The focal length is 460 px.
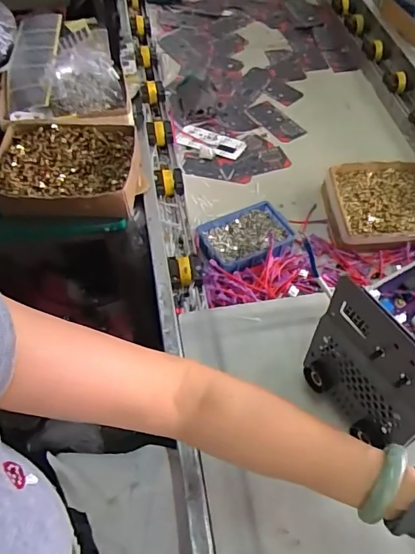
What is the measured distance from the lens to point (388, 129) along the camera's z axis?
1.026 meters

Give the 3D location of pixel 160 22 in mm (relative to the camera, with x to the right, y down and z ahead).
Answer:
(-132, -725, 1369)

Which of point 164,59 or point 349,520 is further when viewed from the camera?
point 164,59

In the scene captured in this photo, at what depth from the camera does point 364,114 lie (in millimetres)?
1079

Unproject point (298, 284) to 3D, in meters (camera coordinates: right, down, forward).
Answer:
(0.150, 0.013, 0.748)

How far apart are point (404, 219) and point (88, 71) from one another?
63.6 cm

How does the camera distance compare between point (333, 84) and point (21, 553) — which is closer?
point (21, 553)

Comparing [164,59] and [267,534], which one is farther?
[164,59]

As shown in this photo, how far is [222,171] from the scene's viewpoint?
0.957 metres

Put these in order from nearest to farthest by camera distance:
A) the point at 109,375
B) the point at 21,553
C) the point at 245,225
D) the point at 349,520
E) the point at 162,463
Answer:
the point at 21,553 < the point at 109,375 < the point at 349,520 < the point at 162,463 < the point at 245,225

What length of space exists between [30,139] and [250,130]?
1.567 ft

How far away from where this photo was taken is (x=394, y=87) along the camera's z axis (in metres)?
1.087

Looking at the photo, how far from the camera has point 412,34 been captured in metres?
1.146

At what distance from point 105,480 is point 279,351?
0.930ft

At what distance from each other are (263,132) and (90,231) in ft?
1.593

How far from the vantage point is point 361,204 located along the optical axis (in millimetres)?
851

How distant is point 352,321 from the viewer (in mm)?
459

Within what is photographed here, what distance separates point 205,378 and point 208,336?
0.801 feet

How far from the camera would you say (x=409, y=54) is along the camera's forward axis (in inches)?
43.88

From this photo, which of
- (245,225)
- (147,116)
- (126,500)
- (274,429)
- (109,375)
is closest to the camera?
(109,375)

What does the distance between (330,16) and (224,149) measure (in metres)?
0.638

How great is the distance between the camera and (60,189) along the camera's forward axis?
2.392 feet

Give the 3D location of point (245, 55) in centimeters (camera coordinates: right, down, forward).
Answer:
(10.1, -58.1, 124.4)
